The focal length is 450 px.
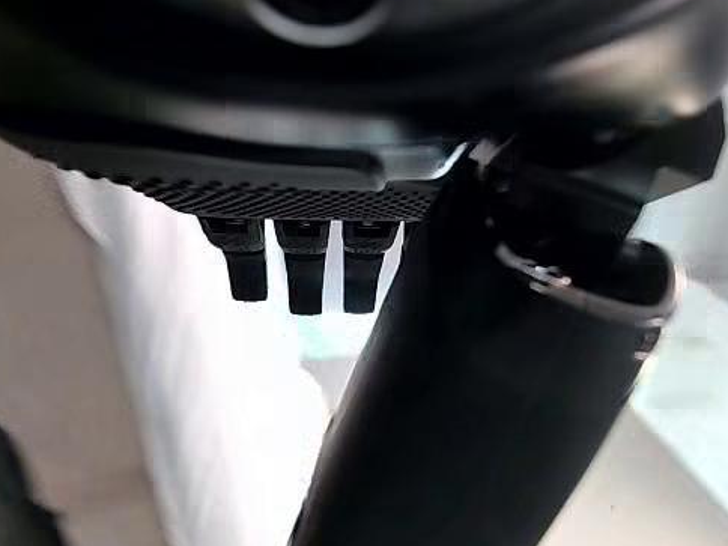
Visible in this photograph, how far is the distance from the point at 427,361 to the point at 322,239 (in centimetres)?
8.8

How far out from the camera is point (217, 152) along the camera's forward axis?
0.07 m

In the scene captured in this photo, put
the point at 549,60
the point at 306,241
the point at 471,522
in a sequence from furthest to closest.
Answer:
the point at 306,241
the point at 471,522
the point at 549,60

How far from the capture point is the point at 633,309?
0.07 meters

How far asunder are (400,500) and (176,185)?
0.07 metres

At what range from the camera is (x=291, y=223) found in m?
0.13

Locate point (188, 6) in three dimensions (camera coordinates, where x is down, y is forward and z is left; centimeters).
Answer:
(-3.0, 5.3, 2.0)

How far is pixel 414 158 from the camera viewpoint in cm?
6.7

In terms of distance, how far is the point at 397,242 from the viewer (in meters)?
0.17

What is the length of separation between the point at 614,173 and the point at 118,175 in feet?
0.25

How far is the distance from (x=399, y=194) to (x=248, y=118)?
0.118 ft

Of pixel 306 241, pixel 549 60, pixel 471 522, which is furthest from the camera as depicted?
pixel 306 241

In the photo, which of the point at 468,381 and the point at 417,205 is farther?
the point at 417,205

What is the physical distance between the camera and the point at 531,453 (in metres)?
0.07

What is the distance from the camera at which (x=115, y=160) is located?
6.7 centimetres

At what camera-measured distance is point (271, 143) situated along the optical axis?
0.219ft

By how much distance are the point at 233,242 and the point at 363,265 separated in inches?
1.76

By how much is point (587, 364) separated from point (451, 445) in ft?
0.08

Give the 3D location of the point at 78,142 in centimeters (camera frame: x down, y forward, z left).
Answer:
(-1.7, 6.0, 3.8)

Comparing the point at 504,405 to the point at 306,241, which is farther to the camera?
the point at 306,241

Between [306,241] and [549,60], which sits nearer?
[549,60]

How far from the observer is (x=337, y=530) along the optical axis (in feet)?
0.26

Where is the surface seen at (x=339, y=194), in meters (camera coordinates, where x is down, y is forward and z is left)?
(-0.015, 0.087, 0.005)
